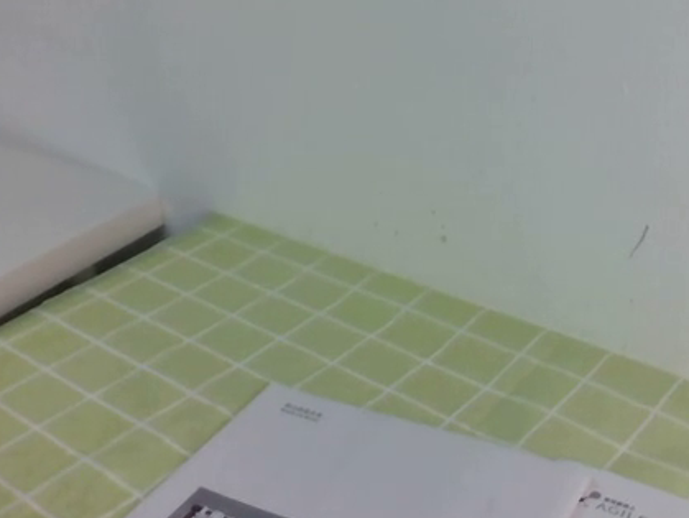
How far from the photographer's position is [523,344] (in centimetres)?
62.2

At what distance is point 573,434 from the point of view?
549 mm

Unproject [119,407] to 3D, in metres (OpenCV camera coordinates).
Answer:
(-0.132, 0.087, 0.592)

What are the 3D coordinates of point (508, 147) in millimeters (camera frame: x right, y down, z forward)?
(103, -70, 622)

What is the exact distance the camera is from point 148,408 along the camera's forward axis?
589mm

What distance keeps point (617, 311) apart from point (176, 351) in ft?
0.923

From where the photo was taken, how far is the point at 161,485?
53.1 centimetres

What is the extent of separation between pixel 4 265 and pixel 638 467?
47.3cm

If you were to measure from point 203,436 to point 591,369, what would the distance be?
0.768 ft

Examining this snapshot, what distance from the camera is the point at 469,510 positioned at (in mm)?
498

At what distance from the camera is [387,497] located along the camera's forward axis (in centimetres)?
51.0

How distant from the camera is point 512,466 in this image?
524mm

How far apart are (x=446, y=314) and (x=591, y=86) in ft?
0.582

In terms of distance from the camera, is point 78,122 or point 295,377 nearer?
point 295,377

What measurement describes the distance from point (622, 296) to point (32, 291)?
0.430m

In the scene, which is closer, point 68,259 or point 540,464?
point 540,464

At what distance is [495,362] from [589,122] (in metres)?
0.154

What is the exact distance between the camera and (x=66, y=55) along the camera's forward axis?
85.0 cm

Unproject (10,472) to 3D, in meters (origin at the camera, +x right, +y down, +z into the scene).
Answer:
(-0.181, 0.116, 0.550)

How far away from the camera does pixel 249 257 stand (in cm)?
72.6

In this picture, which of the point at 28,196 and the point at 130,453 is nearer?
the point at 130,453

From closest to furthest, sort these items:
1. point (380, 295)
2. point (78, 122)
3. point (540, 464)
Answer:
point (540, 464), point (380, 295), point (78, 122)

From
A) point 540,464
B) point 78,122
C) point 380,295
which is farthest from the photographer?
point 78,122
